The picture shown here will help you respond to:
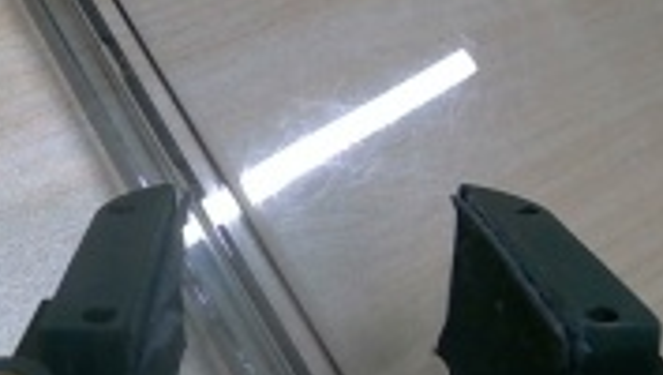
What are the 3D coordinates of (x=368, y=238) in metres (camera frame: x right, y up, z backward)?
(0.005, -0.008, -0.122)

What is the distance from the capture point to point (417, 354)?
0.382ft

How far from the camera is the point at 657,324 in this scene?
0.231ft

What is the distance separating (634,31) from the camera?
0.525 ft

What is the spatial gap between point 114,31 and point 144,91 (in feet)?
0.036

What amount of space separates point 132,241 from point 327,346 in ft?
0.137

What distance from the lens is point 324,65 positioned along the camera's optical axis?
0.133 metres

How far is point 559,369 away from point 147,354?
35 millimetres

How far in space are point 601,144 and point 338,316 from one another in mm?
60

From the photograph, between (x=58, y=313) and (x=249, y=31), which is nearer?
(x=58, y=313)

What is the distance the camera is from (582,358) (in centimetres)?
6.9

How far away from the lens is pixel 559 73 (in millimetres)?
149

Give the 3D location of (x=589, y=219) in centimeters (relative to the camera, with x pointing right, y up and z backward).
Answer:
(4.1, -0.5, -13.7)

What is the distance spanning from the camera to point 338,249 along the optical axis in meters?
0.120

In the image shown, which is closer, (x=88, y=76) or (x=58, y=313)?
(x=58, y=313)

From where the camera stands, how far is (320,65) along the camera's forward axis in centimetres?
13.2

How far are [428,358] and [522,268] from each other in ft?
0.137

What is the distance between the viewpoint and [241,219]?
116 millimetres

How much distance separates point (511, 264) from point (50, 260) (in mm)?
60

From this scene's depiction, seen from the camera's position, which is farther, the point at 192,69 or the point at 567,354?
the point at 192,69

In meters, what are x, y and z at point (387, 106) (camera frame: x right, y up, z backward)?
(0.009, 0.013, -0.133)
